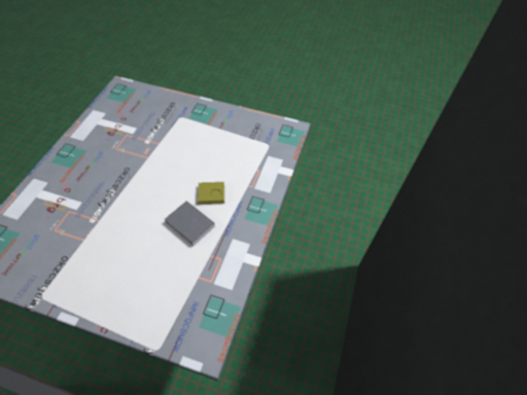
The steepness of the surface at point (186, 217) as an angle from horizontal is 0 deg.
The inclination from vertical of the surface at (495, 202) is 0 deg.
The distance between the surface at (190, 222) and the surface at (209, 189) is 10.7 centimeters.
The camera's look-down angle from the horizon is 55 deg.
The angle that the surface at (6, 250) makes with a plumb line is 90 deg.
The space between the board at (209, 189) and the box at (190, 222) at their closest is 1.7 centimeters.
